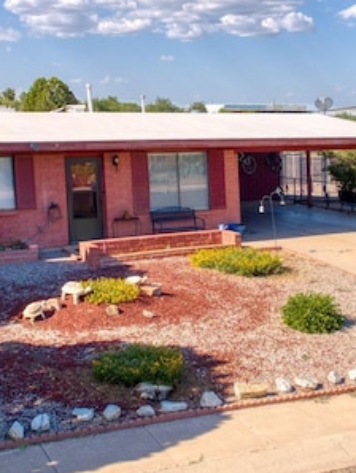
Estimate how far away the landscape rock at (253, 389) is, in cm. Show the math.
Edges: (233, 390), (269, 391)
True size ~ 36.5 cm
Apparent size = sqrt((269 - 233)**2 + (391 - 390)**2) = 36 px
Focal length ~ 730 px
Distance from the camera = focal length * true size / apparent size = 730 * 36.5 / 36 = 740.1 cm
